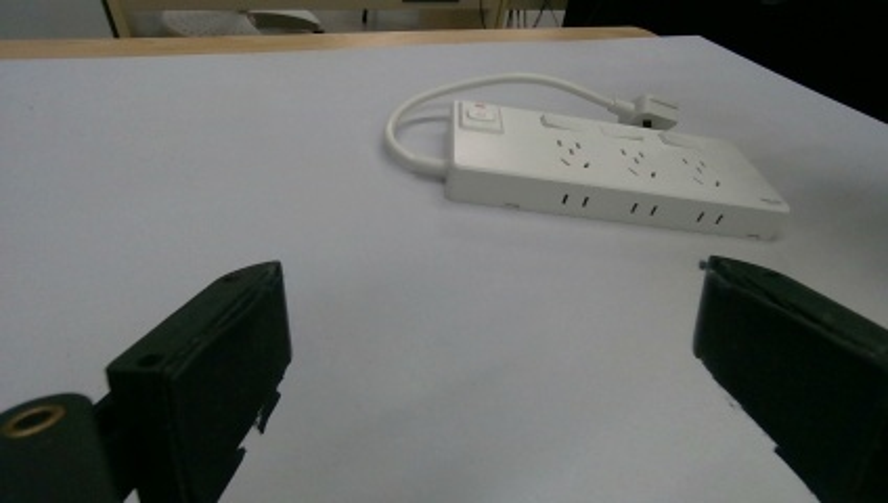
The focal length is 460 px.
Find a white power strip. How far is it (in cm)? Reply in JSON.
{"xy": [547, 162], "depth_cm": 27.7}
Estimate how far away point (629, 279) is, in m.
0.25
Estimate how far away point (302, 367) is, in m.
0.18
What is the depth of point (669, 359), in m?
0.21
